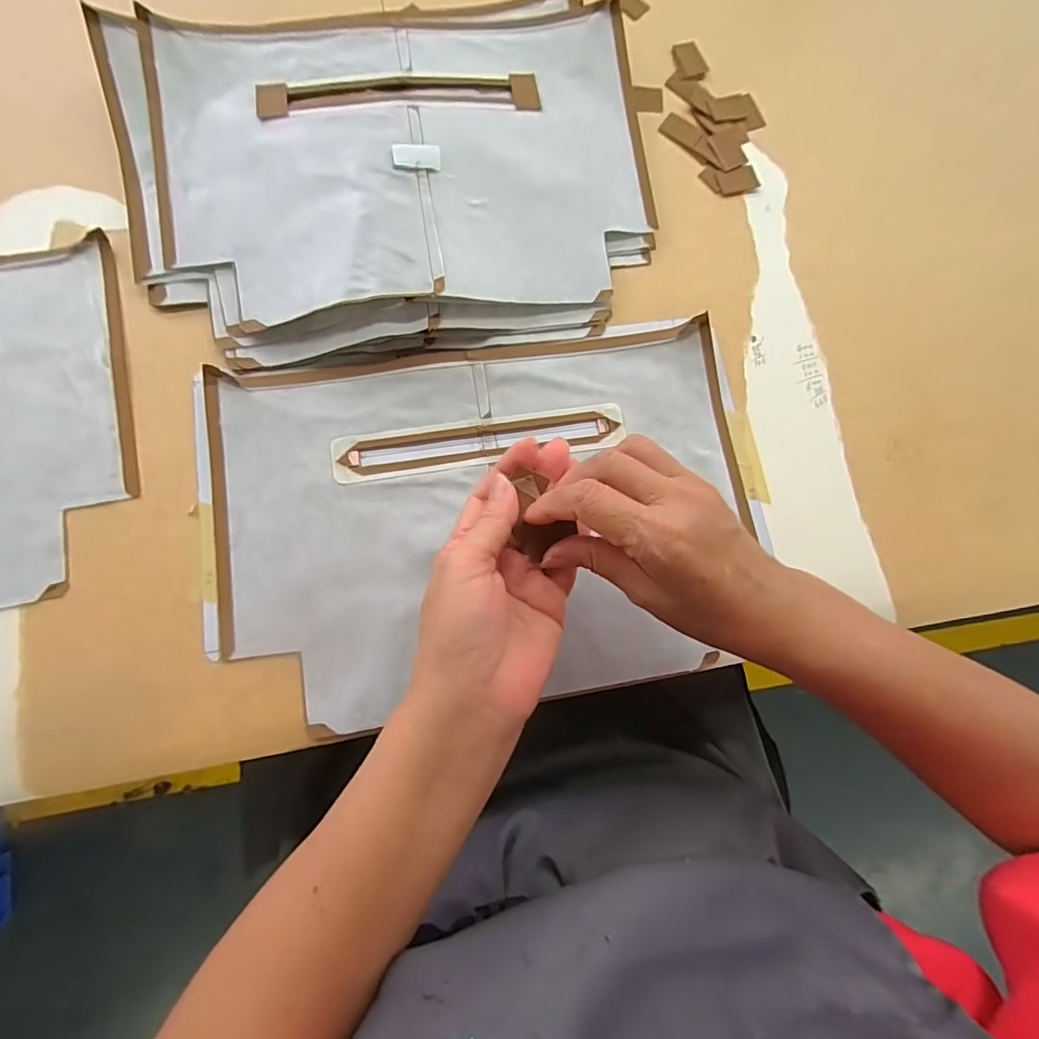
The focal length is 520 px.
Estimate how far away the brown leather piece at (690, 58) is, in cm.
43.2
